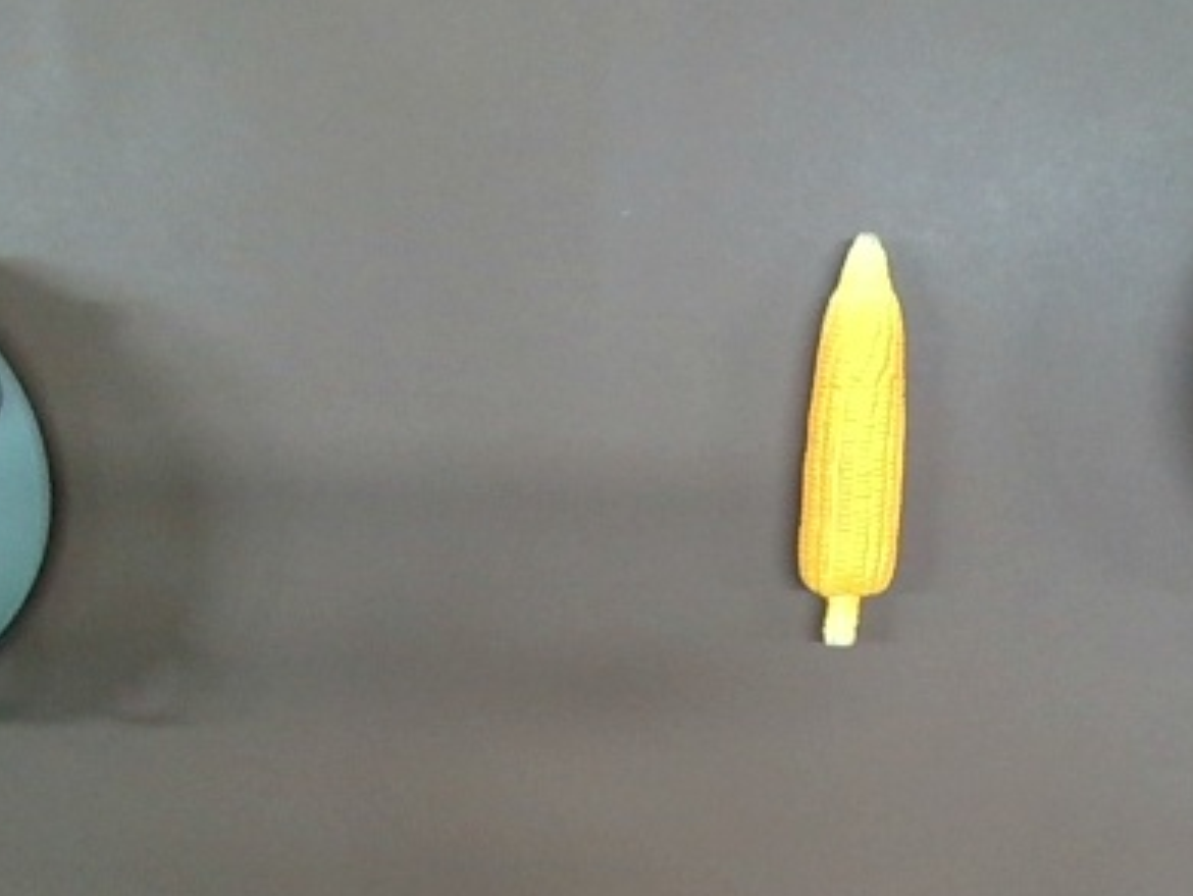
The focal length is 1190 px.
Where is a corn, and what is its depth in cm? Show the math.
Position in the image: (851, 463)
Edges: (841, 644), (869, 235)
Size in the image = sqrt((869 - 841)**2 + (644 - 235)**2) = 410 px
Physical size ~ 20.7 cm
Distance from the camera = focal length * physical size / size in the image = 1190 * 20.7 / 410 = 60.1 cm
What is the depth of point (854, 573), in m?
0.595
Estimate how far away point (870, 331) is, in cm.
57.2
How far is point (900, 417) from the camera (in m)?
0.584
